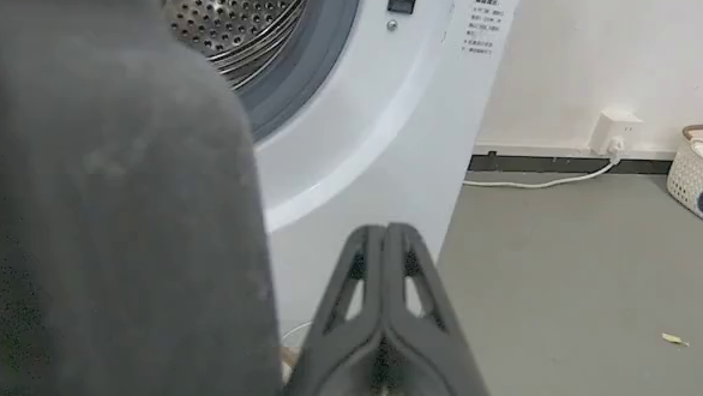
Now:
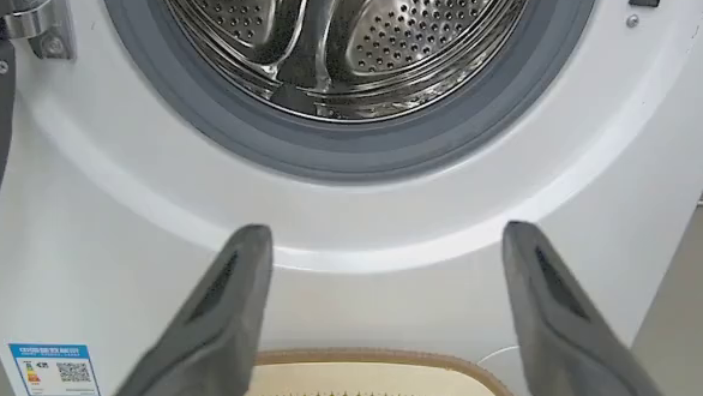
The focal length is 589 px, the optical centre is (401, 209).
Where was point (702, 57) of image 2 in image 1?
[452, 58]
